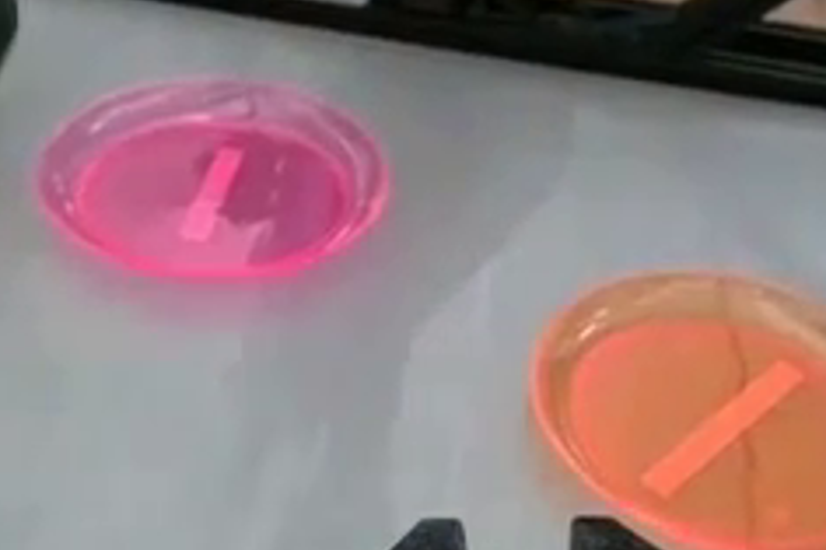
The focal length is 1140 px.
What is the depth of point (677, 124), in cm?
62.1
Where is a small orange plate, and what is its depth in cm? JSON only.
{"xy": [733, 411], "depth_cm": 45.3}
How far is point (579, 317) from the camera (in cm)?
47.5
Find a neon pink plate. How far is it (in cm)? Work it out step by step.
Position in the image: (211, 180)
Opposite edges: (33, 180), (386, 180)
Span in the image = 386 - 33 = 353 px
Actual span: about 16.2 cm
Distance = focal length * actual span / span in the image = 1140 * 16.2 / 353 = 52.3 cm
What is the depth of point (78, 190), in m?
0.519
